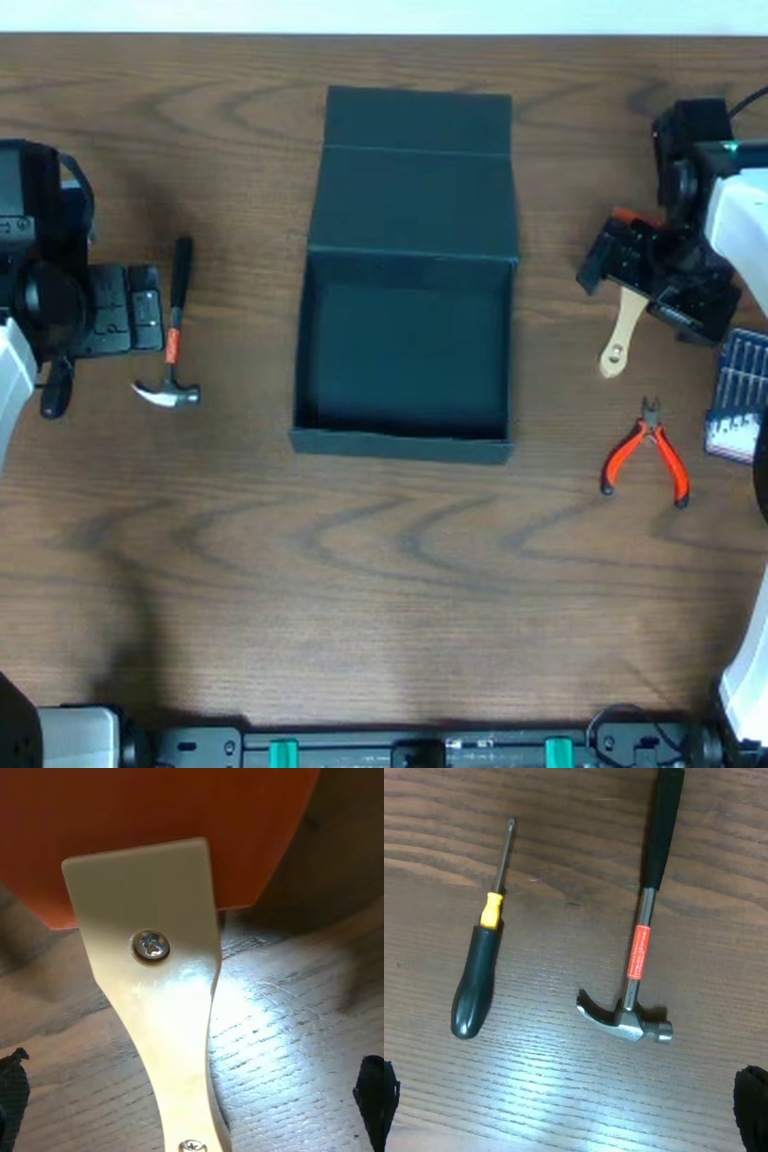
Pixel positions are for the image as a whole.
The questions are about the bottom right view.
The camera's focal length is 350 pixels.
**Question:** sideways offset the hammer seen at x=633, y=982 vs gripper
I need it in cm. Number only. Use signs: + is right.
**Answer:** +4

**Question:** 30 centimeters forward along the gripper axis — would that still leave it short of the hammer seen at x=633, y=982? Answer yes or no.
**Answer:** No.

